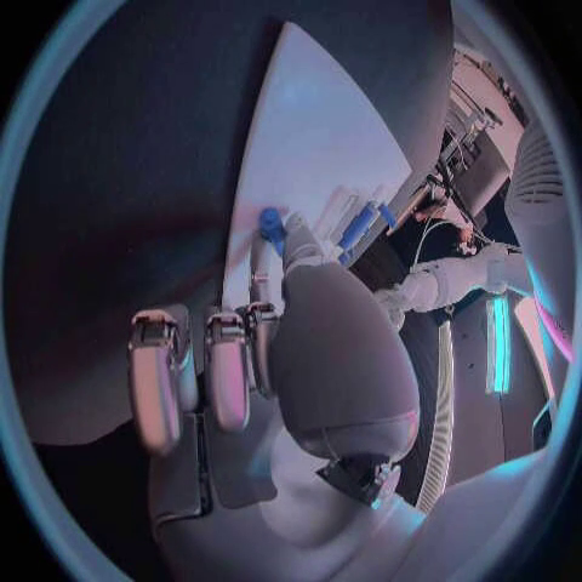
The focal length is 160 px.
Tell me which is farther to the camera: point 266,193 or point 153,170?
point 266,193

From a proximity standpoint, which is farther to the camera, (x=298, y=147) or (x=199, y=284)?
(x=199, y=284)

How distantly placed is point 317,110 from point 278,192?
48 millimetres

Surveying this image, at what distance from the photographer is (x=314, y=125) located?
7.7 centimetres

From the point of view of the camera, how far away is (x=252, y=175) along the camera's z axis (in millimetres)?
79

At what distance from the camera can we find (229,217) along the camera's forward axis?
9.6cm

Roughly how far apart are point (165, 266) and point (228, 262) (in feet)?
0.16

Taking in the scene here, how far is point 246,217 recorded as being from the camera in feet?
0.33

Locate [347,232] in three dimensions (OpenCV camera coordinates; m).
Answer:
(0.078, -0.060, 0.197)

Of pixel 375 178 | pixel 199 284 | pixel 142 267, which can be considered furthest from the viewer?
pixel 375 178

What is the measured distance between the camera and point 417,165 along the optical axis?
0.871 feet

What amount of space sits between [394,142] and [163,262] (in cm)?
24.8

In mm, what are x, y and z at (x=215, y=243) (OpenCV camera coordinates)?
(-48, -25, 102)

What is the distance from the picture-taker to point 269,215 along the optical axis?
10.8 cm

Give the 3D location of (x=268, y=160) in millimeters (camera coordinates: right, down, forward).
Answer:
(-10, -57, 79)

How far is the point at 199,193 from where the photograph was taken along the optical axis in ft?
0.23

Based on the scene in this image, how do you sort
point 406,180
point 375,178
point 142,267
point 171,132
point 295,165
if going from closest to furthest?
point 171,132, point 142,267, point 295,165, point 375,178, point 406,180

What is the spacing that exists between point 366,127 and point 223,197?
0.12m

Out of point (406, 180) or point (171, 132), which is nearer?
point (171, 132)

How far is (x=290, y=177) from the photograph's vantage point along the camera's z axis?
3.88 inches

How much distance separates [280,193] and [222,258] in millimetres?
58

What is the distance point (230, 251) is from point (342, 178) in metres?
0.11

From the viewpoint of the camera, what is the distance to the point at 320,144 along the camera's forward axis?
0.09m
